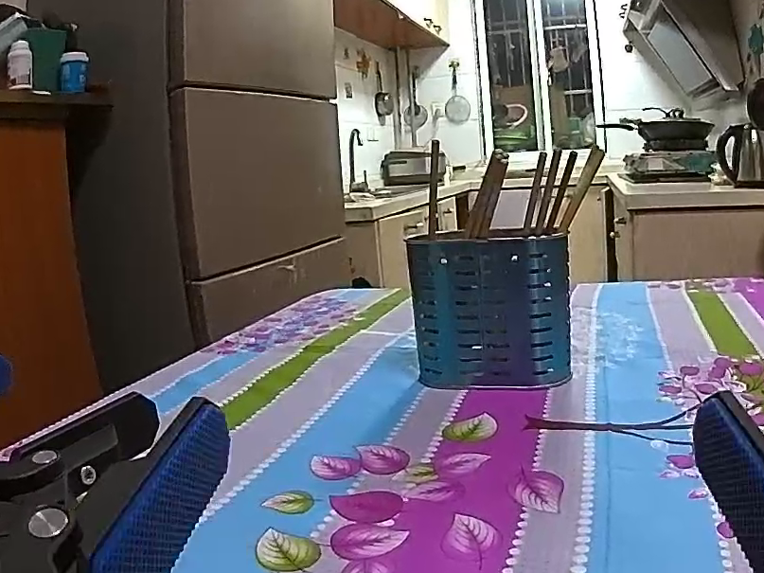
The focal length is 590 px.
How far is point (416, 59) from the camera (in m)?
3.642
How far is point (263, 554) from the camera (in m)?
0.282
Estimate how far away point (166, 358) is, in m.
1.012
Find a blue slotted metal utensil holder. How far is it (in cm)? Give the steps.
Position in the image: (489, 307)
Edge pixels: (414, 311), (569, 309)
Span in pixels = √((569 - 414)² + (311 - 309)²) = 155 px
True span ≈ 14.2 cm
Depth = focal length × true span / span in pixels = 590 × 14.2 / 155 = 54.1 cm
